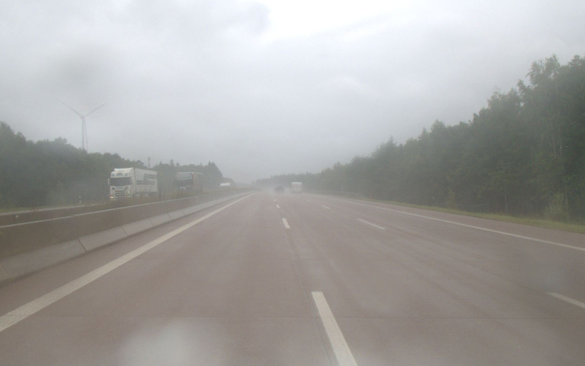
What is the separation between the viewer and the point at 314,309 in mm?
6850

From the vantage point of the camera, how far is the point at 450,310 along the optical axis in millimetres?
6903

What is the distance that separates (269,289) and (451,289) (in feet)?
8.90

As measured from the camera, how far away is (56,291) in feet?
25.8

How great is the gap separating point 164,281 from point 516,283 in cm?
554

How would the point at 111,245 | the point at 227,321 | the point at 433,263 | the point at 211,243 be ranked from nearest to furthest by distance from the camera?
the point at 227,321 < the point at 433,263 < the point at 111,245 < the point at 211,243

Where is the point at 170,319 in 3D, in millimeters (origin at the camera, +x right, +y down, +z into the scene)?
(-1390, 1473, 6306)

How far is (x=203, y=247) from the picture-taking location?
12.9m

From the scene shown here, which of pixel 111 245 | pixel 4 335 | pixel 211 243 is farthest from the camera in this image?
pixel 211 243

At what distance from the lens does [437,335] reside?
225 inches

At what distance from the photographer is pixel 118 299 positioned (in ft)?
23.7

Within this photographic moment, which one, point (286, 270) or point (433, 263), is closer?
point (286, 270)

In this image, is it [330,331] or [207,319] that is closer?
[330,331]

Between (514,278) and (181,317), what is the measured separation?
5.90 m

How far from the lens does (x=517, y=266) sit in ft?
35.4

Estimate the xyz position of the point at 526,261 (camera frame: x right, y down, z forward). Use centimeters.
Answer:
(491, 158, 1168)

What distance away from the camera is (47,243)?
10.2m

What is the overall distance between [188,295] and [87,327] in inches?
71.2

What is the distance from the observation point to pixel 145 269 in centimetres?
977

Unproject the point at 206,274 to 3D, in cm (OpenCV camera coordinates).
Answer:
(-148, 150, 952)

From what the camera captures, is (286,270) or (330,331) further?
(286,270)

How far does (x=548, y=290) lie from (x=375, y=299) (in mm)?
2945

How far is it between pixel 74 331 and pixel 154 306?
129cm
